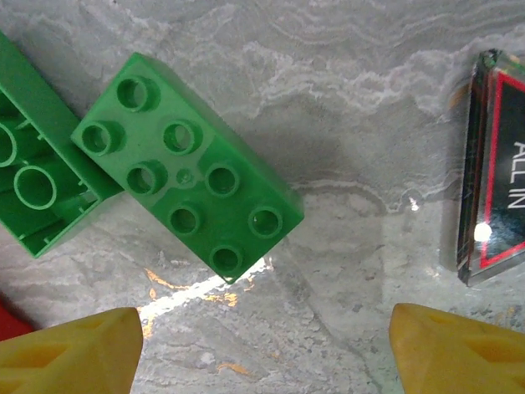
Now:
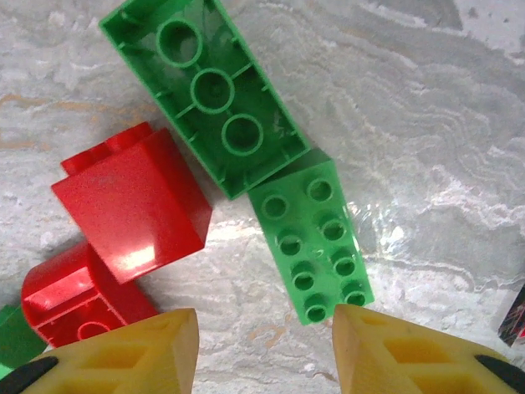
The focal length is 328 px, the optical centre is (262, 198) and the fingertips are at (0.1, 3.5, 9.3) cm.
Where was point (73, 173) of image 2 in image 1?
out of view
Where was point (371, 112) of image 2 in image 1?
[134, 2]
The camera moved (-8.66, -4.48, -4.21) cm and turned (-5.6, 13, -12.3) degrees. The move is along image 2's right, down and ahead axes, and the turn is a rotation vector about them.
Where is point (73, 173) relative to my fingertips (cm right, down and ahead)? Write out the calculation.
In image 1: out of view, so can't triangulate
Estimated depth: about 9.6 cm
Right of the camera = (x - centre x) * depth / focal length = (73 - 262) * 9.6 / 328 = -5.5 cm
Down from the camera = (y - centre y) * depth / focal length = (173 - 198) * 9.6 / 328 = -0.7 cm
From the fingertips = (right, down, depth) - fingertips = (-5.5, -0.7, 9.6) - (0.1, 3.5, 9.3) = (-5.6, -4.2, 0.3) cm
Would closing now pinch that exact spot? no
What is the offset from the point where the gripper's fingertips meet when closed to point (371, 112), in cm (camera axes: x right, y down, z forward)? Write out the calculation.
In image 1: (134, 2)
Lens distortion: small
With the camera's turn undone = (134, 2) rotated by (5.6, -13, 12.3) degrees = (85, -108)
Disparity in x = 85 - 371 = -286 px
Pixels from centre = 85 - 262 = -177 px
Depth = (focal length * move right - pixels from centre * move ahead) / disparity = (328 * (-8.66) - (-177) * (-4.21)) / (-286) = (-2840.48 - 745.17) / (-286) = -3585.65 / (-286) = 12.5 cm
Right of the camera = (x - centre x) * depth / focal length = (371 - 262) * 12.5 / 328 = 4.2 cm
Down from the camera = (y - centre y) * depth / focal length = (112 - 198) * 12.5 / 328 = -3.3 cm
From the fingertips = (right, down, depth) - fingertips = (4.2, -3.3, 12.5) - (0.1, 3.5, 9.3) = (4.1, -6.8, 3.2) cm
Would closing now pinch that exact spot? no
